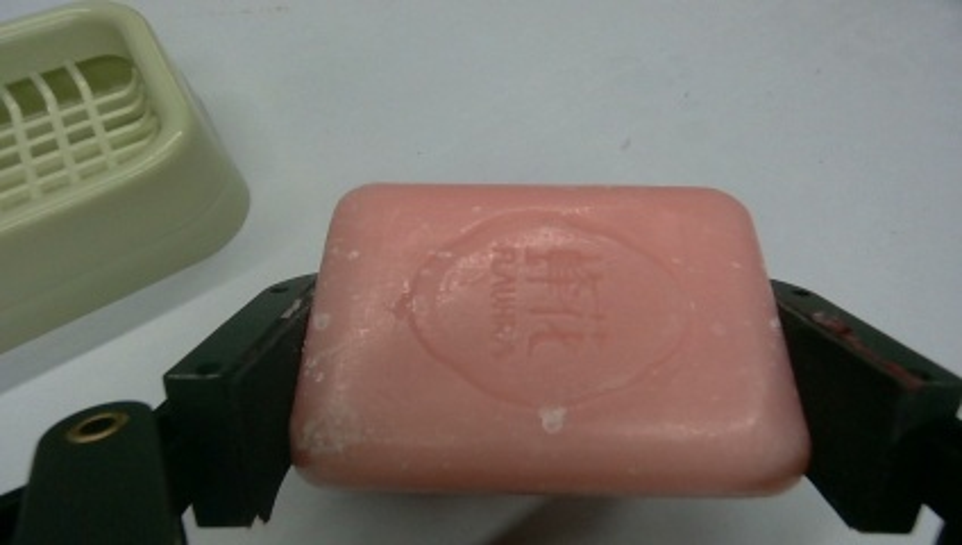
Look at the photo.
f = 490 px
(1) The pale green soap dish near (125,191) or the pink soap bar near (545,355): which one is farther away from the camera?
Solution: The pale green soap dish.
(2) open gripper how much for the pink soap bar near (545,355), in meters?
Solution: ~0.048 meters.
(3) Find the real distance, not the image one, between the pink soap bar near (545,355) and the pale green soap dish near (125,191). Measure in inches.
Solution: ~4.3 inches.
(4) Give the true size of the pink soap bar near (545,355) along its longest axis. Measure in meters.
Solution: ~0.072 meters.
